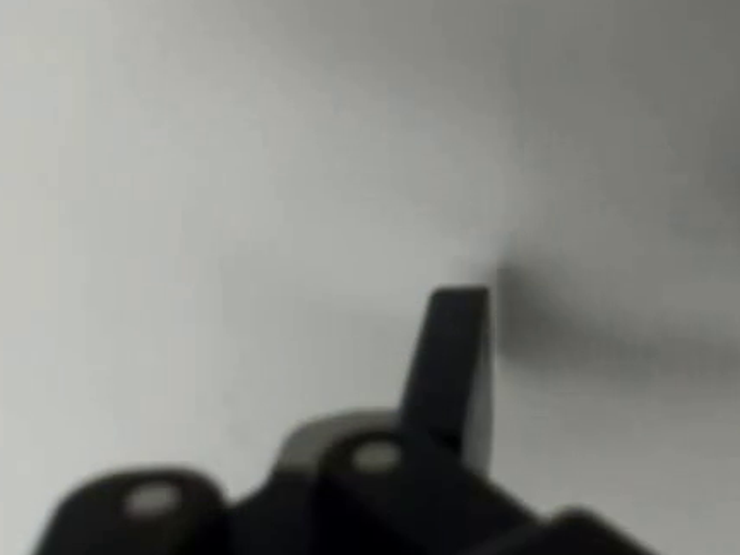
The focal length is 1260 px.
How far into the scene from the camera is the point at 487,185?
0.158m

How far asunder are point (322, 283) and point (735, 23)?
63 mm

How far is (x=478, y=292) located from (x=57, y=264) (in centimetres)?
6.2

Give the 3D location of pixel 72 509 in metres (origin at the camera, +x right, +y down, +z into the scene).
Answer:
(-0.025, 0.020, 0.114)

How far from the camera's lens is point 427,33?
0.506 feet

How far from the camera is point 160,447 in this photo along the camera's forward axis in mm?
183

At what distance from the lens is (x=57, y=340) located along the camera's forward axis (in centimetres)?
18.3

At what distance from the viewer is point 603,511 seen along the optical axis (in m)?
0.165

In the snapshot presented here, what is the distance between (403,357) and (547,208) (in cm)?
2.8

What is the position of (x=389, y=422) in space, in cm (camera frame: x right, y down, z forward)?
(0.2, 1.4, 12.7)

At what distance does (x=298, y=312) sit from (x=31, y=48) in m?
0.049

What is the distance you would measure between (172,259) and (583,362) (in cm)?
5.7

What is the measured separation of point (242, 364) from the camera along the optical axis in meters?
0.175

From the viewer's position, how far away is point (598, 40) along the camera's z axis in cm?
14.8

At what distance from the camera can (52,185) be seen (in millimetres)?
177

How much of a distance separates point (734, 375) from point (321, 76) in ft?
0.211

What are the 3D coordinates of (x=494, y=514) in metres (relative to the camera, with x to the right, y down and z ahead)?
(0.011, 0.020, 0.108)

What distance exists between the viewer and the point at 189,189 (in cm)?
17.1
